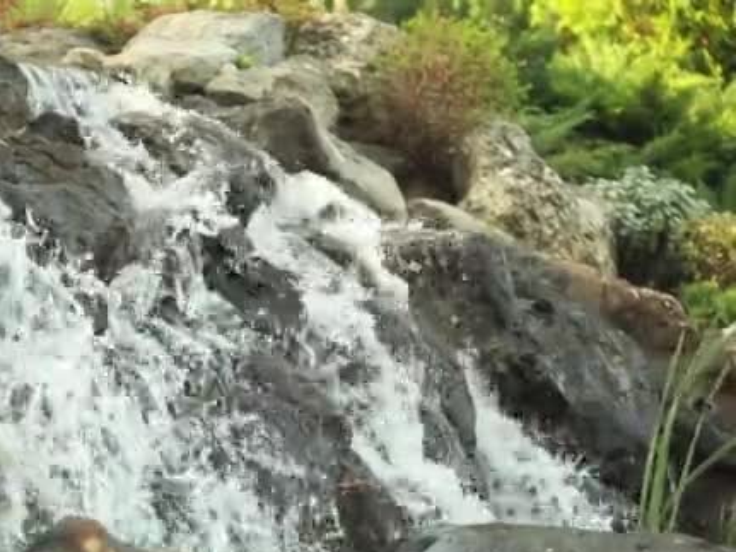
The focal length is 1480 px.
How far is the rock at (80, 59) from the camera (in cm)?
1015.6
